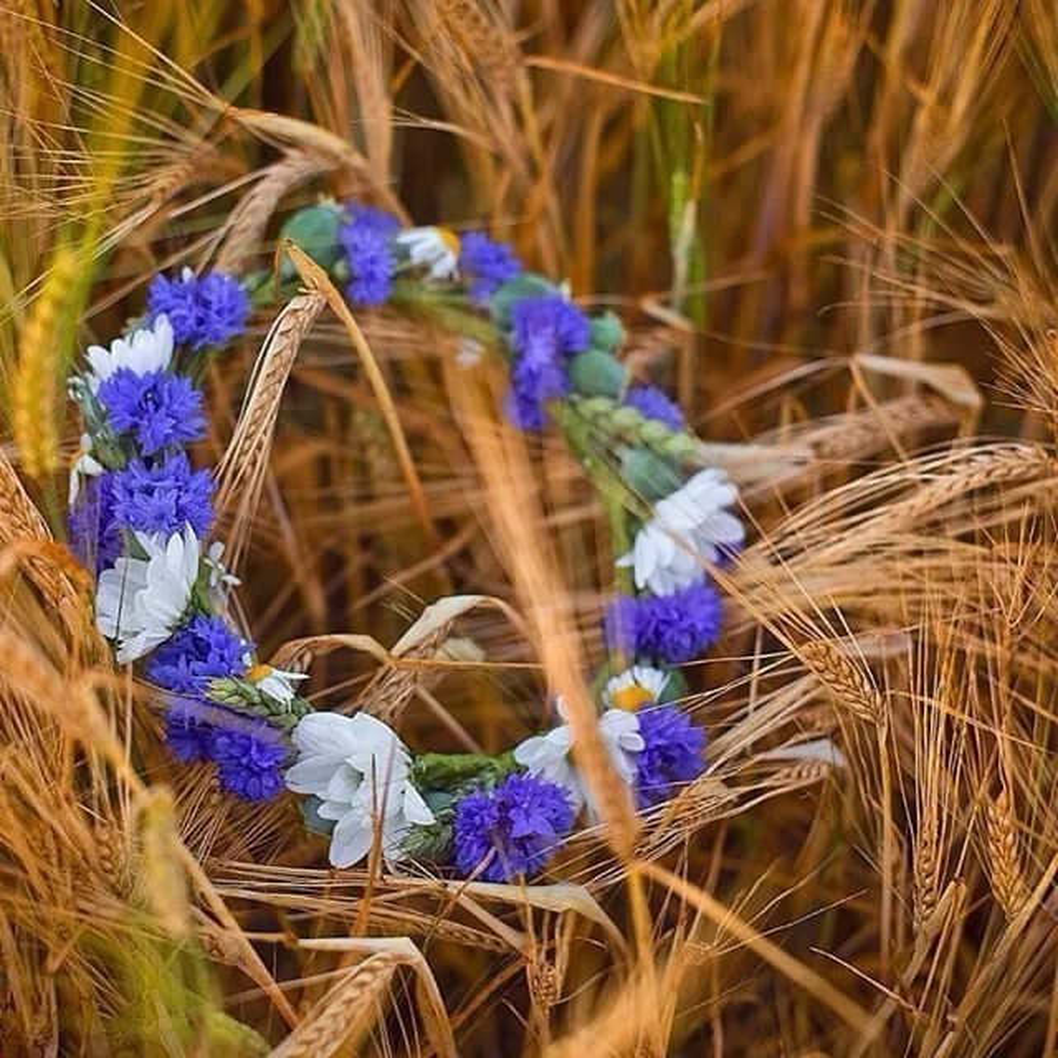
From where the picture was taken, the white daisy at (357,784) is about 69 centimetres away.
